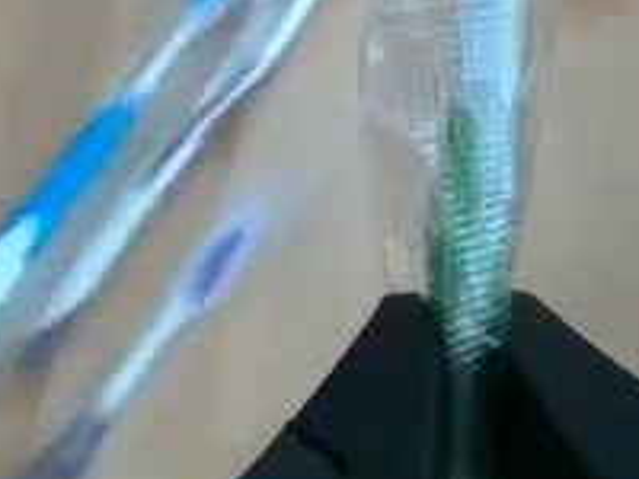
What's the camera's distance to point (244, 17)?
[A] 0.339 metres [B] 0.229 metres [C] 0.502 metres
A
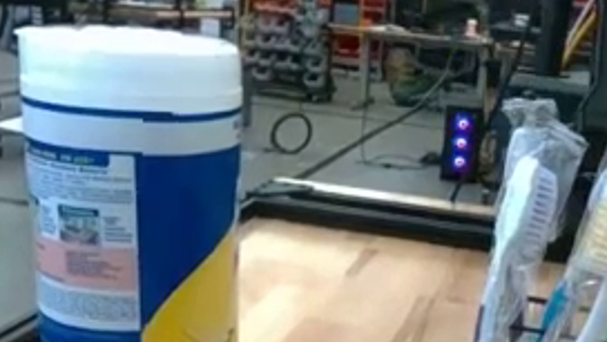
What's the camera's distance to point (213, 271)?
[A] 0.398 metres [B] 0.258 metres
A
